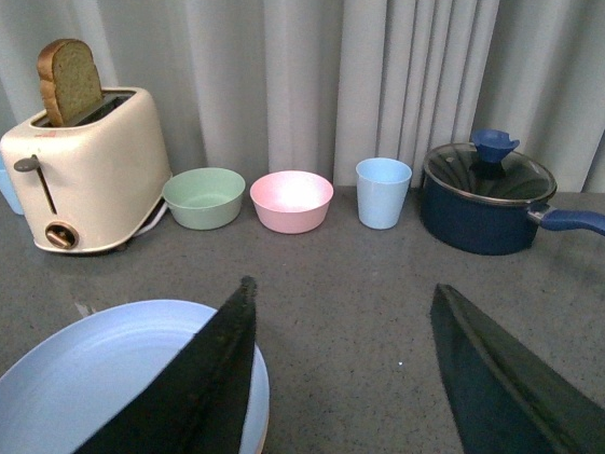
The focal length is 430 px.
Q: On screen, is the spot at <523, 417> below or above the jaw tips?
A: below
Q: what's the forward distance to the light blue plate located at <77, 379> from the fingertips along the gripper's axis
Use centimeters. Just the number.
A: 16.5
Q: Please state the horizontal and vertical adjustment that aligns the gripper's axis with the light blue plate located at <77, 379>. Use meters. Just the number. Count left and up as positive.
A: (0.205, -0.249)
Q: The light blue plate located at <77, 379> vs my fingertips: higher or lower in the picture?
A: lower
